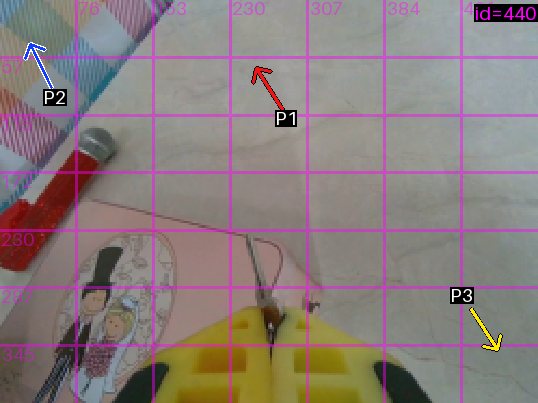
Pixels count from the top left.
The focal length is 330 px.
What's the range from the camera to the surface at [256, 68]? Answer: The surface at [256, 68] sits about 18.1 inches away.
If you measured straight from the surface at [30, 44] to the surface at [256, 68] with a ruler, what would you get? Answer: Straight line: 17.8 inches.
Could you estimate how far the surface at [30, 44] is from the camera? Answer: Somewhere near 23.6 inches.
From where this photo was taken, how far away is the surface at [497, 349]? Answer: Its depth is about 8.0 inches.
